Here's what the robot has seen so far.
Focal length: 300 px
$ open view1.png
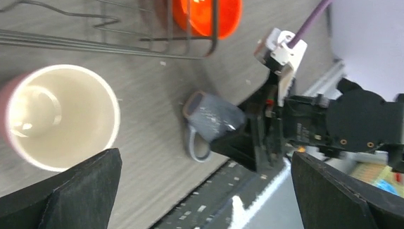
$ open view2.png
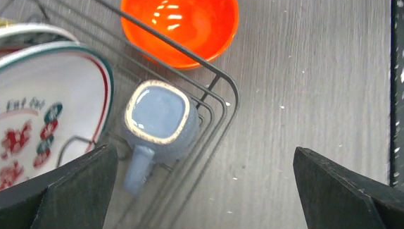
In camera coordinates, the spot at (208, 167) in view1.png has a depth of 48.3 cm.
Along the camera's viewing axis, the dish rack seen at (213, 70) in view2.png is 22.5 cm out.
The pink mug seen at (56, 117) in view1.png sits 32.1 cm from the camera.
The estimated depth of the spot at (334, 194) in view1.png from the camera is 9.4 cm.
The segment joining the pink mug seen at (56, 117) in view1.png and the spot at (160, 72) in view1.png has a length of 14.4 cm.
